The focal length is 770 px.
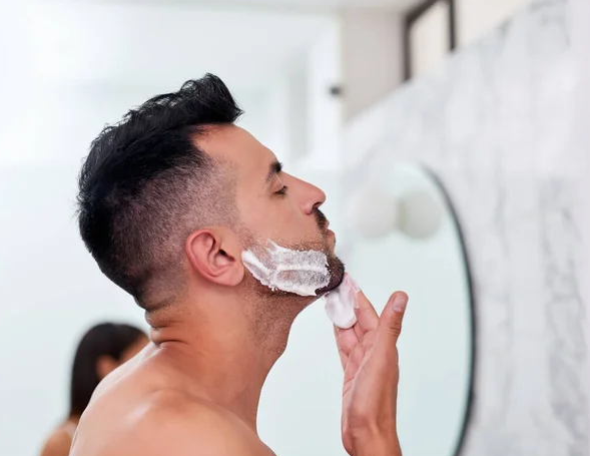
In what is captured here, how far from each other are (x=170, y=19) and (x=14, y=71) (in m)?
0.55

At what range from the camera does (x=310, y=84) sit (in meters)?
2.82

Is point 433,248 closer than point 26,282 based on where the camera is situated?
Yes

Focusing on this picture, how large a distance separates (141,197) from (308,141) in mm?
1888

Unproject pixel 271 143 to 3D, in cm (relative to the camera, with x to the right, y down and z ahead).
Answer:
(-8, -31, 280)

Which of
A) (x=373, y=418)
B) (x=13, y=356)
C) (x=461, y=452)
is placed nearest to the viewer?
(x=373, y=418)

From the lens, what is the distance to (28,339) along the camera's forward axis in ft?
7.96

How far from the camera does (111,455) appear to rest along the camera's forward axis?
84 centimetres

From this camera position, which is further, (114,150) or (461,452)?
(461,452)

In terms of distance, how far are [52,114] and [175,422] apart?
1956 millimetres

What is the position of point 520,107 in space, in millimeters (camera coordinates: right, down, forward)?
(414, -221, 1408)

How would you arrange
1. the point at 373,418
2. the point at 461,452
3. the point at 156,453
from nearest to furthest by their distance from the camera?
the point at 156,453
the point at 373,418
the point at 461,452

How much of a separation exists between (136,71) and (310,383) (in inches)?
47.9

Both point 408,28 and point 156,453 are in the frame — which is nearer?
point 156,453

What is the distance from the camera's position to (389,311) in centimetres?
99

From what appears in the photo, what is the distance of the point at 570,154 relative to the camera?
1.25 meters

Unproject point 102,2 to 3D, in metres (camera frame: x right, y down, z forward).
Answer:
(-0.62, -0.73, 2.47)

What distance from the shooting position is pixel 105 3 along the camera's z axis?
8.12 ft

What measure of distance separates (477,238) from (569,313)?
0.35 m

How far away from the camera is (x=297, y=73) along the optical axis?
2.87m

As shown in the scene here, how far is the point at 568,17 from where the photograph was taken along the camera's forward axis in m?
1.25

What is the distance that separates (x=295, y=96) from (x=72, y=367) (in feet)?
4.47

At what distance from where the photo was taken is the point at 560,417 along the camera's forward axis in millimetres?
1283
